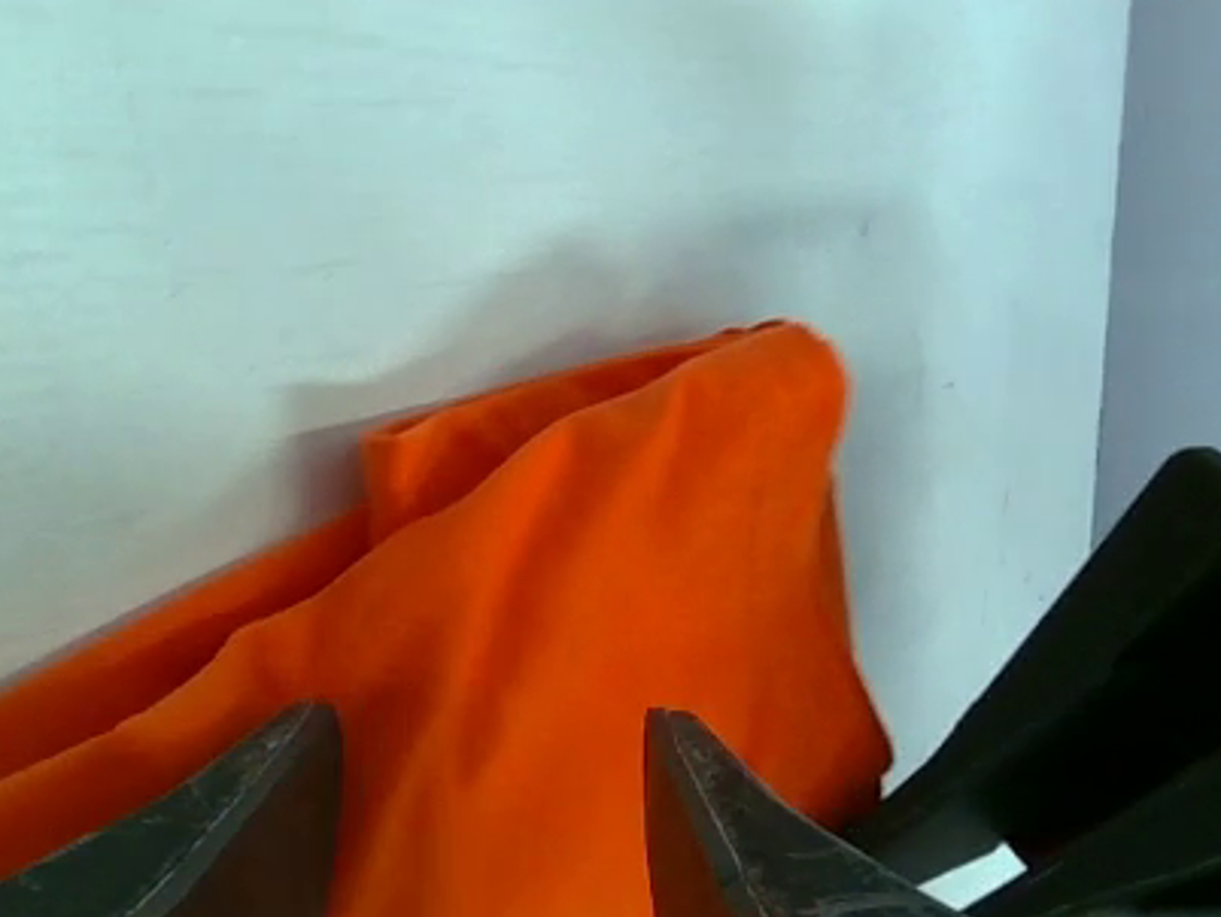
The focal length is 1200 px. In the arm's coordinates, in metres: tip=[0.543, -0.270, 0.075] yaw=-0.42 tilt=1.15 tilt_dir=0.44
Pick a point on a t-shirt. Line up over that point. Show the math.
T-shirt: pixel (554, 593)
Spot straight below the gripper: (372, 715)
Gap right in the image ~ 0.033 m
Gap up in the image ~ 0.014 m
Image right, in the arm's axes = (cos(yaw), sin(yaw)) = (cos(-0.42), sin(-0.42)) = (0.913, -0.408)
Image up, in the arm's axes = (-sin(yaw), cos(yaw)) = (0.408, 0.913)
Move = gap right * image right + gap up * image up = 0.033 * (0.913, -0.408) + 0.014 * (0.408, 0.913) = (0.036, -0.001) m
Target = tip + move = (0.543, -0.270) + (0.036, -0.001) = (0.579, -0.271) m
Length of the move = sqrt(0.036**2 + (-0.001)**2) = 0.036 m
Lined up before the move (within 0.02 m)? 0.036 >= 0.02, so no
